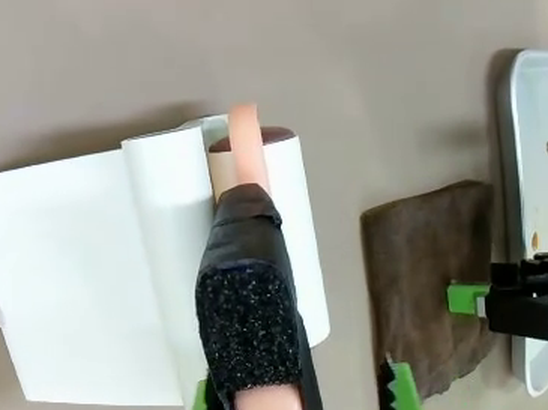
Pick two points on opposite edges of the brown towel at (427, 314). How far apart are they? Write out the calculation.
Real size: about 16.1 cm
Edges: (426, 194), (428, 396)
Apparent size = sqrt((428 - 426)^2 + (396 - 194)^2) = 202 px
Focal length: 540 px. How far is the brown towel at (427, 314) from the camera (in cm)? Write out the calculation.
Depth = focal length * real size / apparent size = 540 * 16.1 / 202 = 43.0 cm
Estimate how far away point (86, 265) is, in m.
0.19
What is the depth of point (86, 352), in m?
0.21
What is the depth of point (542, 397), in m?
0.63
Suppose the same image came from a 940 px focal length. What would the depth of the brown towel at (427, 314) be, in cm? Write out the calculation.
Depth = focal length * real size / apparent size = 940 * 16.1 / 202 = 74.9 cm
